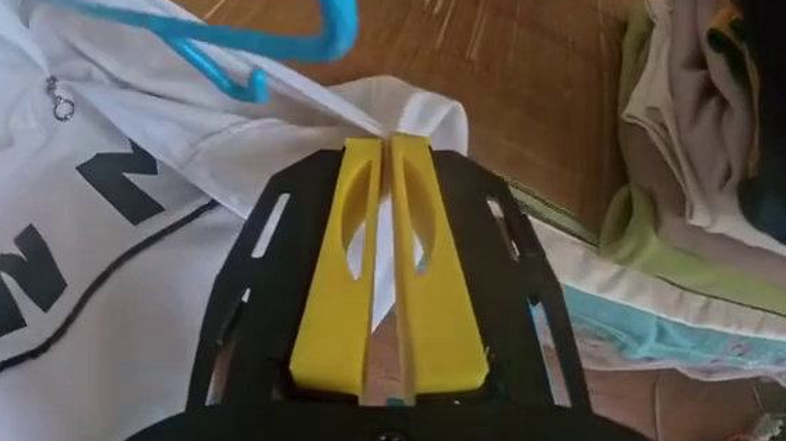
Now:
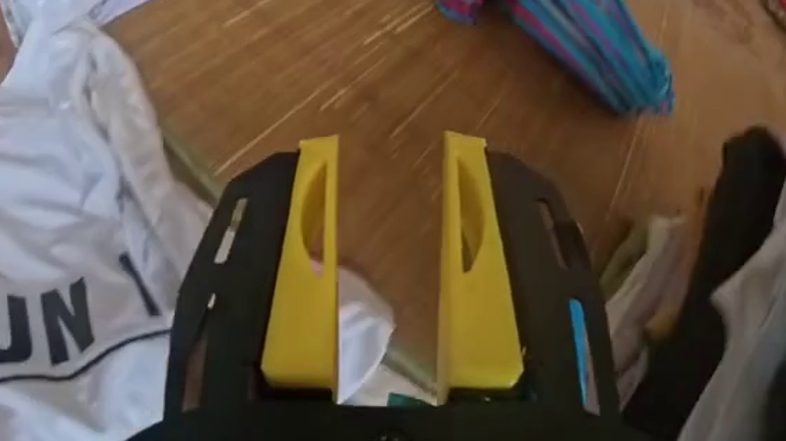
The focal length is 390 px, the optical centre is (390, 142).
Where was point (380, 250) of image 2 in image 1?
[401, 67]
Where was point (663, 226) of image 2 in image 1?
[659, 0]
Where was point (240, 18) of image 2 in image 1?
out of view
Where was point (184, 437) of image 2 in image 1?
on the gripper
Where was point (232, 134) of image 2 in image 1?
[194, 2]
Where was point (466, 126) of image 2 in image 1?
out of view
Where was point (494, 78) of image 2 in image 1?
out of view
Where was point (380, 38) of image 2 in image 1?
out of view
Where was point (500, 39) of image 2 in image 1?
out of view
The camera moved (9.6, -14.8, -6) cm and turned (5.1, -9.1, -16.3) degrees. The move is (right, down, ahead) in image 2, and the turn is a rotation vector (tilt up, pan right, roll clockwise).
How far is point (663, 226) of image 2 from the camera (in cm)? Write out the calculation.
In image 1: (659, 0)
Lens distortion: too large to triangulate
Estimated depth: about 43.6 cm
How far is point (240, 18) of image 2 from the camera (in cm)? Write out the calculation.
In image 1: out of view, so can't triangulate
Estimated depth: about 57.0 cm
